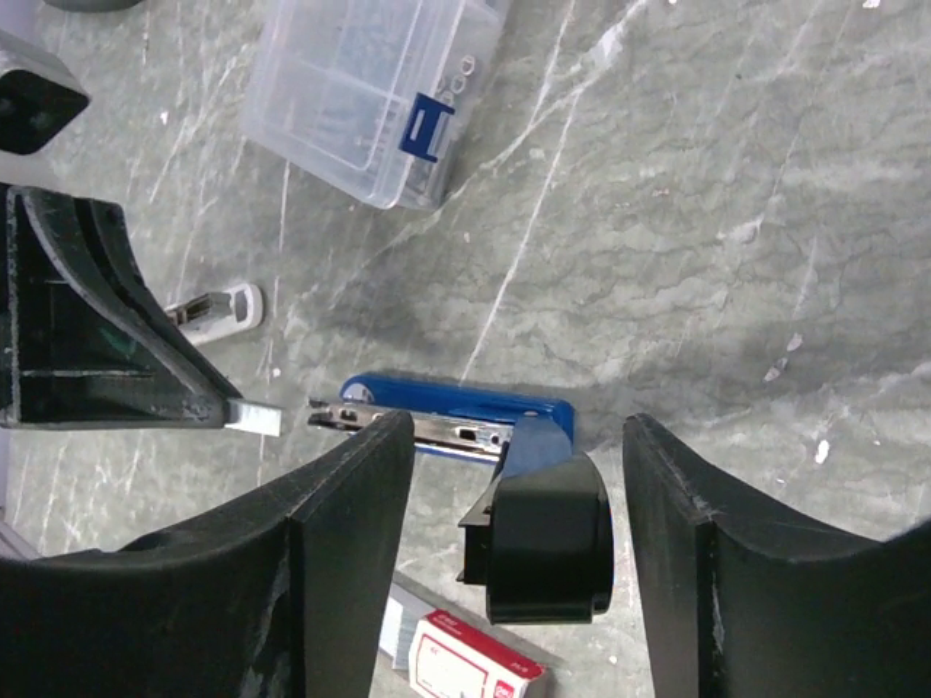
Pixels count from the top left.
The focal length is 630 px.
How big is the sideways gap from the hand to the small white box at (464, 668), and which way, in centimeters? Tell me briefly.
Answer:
Best guess: 3.0 cm to the left.
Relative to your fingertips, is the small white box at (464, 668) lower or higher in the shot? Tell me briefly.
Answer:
In the shot, the small white box at (464, 668) appears lower than the fingertips.
